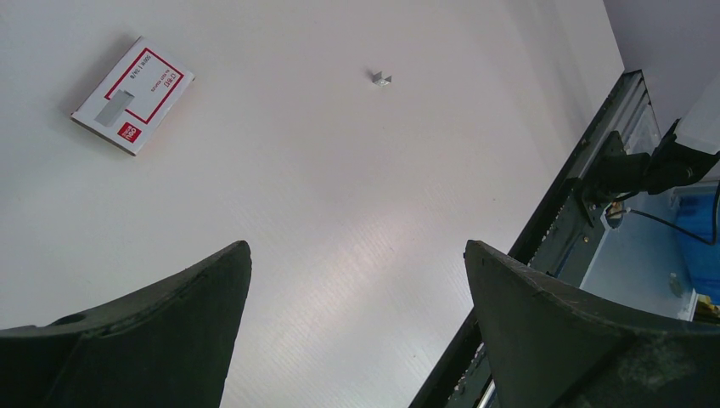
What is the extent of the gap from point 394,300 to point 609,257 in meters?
0.481

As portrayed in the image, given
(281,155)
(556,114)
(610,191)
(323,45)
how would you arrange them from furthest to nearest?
1. (610,191)
2. (556,114)
3. (323,45)
4. (281,155)

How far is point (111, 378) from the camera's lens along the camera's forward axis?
2.60 inches

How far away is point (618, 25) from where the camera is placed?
0.733 meters

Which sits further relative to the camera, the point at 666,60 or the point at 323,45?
the point at 666,60

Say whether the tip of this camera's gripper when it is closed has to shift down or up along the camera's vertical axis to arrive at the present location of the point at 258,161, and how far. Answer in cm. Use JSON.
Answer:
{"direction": "up", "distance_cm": 5.3}

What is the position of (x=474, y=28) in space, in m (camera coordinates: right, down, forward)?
(0.138, -0.221, 0.451)

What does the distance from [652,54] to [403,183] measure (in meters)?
0.710

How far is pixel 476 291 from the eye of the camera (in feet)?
0.442

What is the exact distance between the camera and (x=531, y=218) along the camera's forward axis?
50.8 centimetres

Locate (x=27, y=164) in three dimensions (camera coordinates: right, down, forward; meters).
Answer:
(-0.193, -0.025, 0.208)

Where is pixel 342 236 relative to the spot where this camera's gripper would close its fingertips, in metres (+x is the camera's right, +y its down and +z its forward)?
(-0.016, 0.009, 0.178)

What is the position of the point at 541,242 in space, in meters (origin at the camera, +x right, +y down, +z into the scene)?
(0.249, 0.049, 0.511)

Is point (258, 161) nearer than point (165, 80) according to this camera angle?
No

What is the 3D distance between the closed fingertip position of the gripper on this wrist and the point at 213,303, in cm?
5.9

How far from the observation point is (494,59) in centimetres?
47.3

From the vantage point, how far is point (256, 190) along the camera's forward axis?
0.285m

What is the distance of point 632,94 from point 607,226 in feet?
0.994

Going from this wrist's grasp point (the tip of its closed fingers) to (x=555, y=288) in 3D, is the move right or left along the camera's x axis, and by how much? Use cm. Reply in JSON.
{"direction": "right", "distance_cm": 5.2}

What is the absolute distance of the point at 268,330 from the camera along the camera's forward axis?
0.285 meters

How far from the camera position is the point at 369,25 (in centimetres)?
35.7

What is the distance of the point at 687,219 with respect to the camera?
2.648 feet

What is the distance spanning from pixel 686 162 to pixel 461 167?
342 mm

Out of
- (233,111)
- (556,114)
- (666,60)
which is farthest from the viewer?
(666,60)

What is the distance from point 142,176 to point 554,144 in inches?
21.20

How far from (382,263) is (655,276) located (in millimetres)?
713

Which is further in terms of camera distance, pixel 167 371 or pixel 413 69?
pixel 413 69
